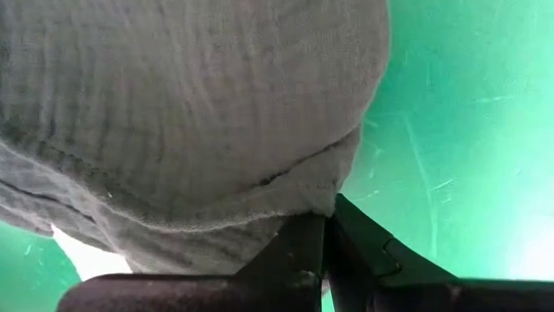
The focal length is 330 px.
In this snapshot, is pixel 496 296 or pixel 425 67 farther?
pixel 425 67

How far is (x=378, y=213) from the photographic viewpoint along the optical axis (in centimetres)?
13.8

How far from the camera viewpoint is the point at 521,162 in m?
0.122

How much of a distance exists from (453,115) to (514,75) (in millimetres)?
23

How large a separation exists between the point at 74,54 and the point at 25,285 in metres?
0.143

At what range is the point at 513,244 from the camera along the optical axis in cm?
13.7

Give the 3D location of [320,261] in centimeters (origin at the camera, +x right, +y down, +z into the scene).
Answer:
(0.8, 2.0, 6.4)

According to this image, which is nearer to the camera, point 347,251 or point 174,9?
point 347,251

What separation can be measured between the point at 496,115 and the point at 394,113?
36 mm

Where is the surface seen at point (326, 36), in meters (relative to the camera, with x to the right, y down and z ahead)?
(0.015, -0.036, 0.099)

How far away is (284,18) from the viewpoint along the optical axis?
0.098 m

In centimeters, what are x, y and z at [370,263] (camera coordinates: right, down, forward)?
(1.8, 2.0, 6.2)

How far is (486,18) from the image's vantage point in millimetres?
105

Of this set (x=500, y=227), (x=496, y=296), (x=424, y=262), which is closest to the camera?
(x=496, y=296)

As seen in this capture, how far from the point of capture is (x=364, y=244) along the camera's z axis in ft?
0.227

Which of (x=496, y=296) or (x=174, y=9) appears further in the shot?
(x=174, y=9)

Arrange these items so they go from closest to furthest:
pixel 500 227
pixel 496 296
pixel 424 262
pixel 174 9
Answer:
pixel 496 296 < pixel 424 262 < pixel 174 9 < pixel 500 227

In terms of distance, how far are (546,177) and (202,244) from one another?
0.130 metres

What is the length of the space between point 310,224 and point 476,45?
0.085 m

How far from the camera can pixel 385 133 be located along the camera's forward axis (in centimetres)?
12.4

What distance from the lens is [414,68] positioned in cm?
11.4

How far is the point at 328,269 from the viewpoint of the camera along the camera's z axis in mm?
89

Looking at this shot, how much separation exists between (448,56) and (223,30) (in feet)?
0.249
